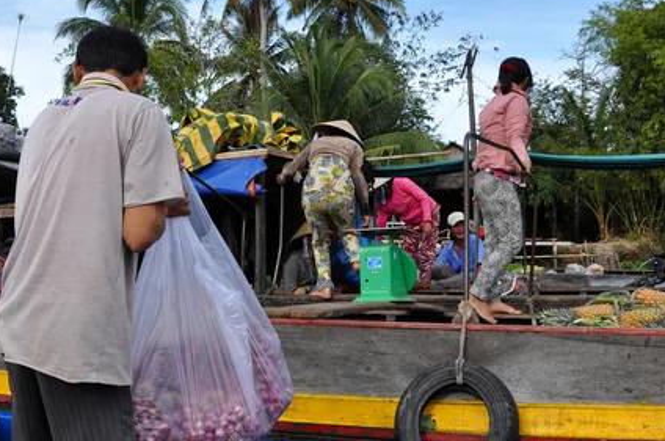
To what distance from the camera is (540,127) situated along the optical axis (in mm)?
25115

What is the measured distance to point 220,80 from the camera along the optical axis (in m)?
20.3

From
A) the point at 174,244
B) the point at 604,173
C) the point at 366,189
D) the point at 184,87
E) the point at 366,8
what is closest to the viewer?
the point at 174,244

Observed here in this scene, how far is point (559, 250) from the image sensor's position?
17.9m

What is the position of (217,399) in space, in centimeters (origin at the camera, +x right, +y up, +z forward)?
(-39, -60, 244)

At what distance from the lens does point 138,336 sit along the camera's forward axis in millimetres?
2315

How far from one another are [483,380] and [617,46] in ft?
72.7

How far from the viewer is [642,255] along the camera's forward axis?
19.1 meters

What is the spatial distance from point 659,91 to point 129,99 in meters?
21.5

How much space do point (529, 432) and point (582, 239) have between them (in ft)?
73.2

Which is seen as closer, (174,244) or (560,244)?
(174,244)

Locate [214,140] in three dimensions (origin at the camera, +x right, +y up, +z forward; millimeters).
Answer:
(-981, 663, 5989)

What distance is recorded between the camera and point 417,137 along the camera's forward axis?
19.2 m

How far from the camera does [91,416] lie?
1.75 metres

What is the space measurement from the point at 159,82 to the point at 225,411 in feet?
53.4

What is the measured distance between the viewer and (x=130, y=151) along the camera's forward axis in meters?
1.81

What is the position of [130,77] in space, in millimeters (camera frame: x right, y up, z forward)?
(-573, 406, 2038)

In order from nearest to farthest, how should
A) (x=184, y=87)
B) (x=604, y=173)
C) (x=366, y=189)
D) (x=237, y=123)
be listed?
(x=366, y=189) → (x=237, y=123) → (x=184, y=87) → (x=604, y=173)

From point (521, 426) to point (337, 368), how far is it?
863 mm

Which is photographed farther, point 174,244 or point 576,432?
point 576,432

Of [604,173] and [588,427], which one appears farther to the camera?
[604,173]

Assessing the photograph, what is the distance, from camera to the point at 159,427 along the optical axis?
2.36m

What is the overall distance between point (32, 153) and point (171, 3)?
24163 mm
